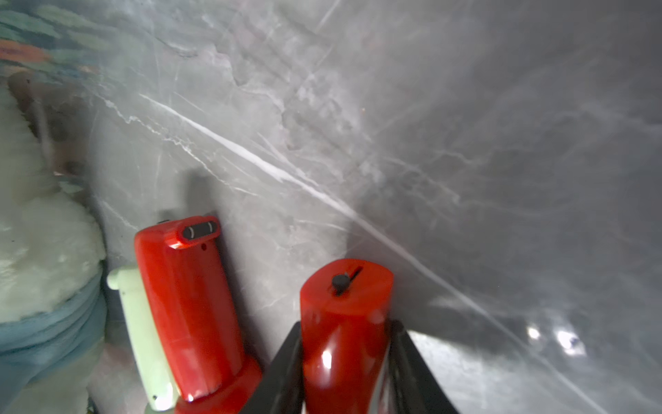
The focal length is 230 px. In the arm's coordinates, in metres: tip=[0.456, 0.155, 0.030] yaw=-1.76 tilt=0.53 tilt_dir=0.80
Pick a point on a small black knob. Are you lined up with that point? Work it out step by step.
Small black knob: pixel (340, 281)
Going straight down, the gripper lands at: (343, 334)
Gap right in the picture: about 0.004 m
Gap up in the picture: about 0.028 m
Picture right, in the arm's axes = (cos(yaw), sin(yaw)) = (cos(-1.76), sin(-1.76)) = (-0.188, -0.982)
Picture up, in the arm's axes = (-sin(yaw), cos(yaw)) = (0.982, -0.188)
Move = gap right * picture right + gap up * picture up = 0.004 * (-0.188, -0.982) + 0.028 * (0.982, -0.188) = (0.027, -0.009) m
Target = tip + move = (0.456, 0.155) + (0.027, -0.009) = (0.483, 0.146) m
Length of the move = sqrt(0.027^2 + (-0.009)^2) = 0.028 m
Lined up (within 0.02 m)? 0.028 >= 0.02, so no
